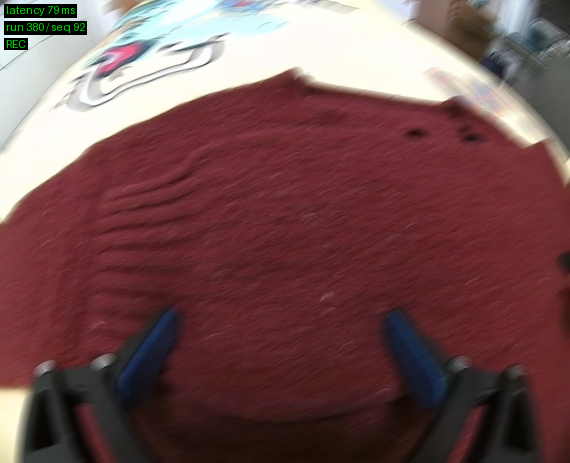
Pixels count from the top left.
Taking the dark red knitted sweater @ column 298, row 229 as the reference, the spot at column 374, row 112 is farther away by 4.2 cm.
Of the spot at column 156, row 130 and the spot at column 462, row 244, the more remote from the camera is the spot at column 156, row 130.
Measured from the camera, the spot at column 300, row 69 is 19.7 cm away.
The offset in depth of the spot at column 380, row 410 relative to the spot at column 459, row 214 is -3.6 cm.
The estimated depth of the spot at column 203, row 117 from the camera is 14.2 cm.
